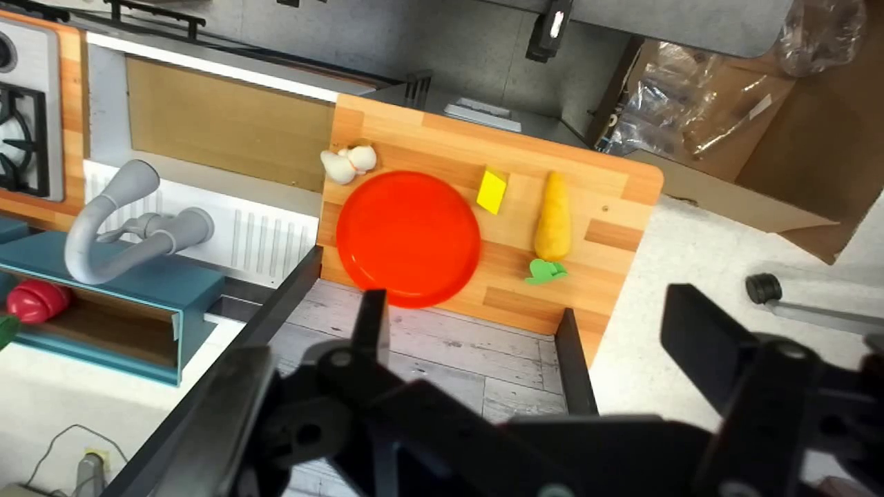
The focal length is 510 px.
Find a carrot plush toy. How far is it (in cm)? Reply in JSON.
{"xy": [553, 219], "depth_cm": 59.6}
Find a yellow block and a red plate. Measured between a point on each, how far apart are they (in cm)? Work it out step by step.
Yellow block: pixel (492, 191), depth ≈ 58.3 cm
Red plate: pixel (408, 238), depth ≈ 65.0 cm
Gap in the image plane ≈ 11.4 cm
Depth gap = 65.0 − 58.3 = 6.7 cm
Straight-line distance = √(gap in the image plane² + depth gap²) = √(11.4² + 6.7²) = 13.2 cm
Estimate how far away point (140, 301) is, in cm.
62.3
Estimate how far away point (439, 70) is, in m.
1.18
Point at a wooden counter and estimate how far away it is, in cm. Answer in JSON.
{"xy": [510, 289], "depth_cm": 66.1}
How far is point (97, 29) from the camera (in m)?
0.67
